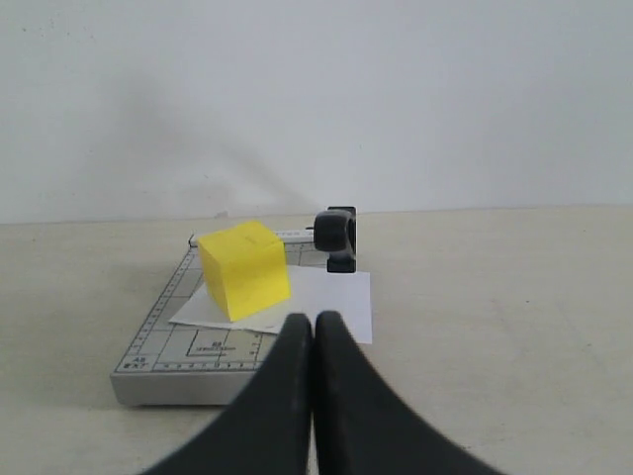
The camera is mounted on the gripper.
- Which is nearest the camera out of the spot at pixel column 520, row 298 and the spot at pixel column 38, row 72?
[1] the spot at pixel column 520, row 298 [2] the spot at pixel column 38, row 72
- 1
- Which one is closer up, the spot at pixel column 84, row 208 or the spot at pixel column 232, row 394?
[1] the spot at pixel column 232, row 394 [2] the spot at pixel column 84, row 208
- 1
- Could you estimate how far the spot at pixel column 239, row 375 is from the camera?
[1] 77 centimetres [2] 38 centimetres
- 2
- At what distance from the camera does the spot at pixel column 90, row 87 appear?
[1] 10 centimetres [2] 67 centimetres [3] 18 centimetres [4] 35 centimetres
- 2
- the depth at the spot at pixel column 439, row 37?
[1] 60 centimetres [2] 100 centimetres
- 1
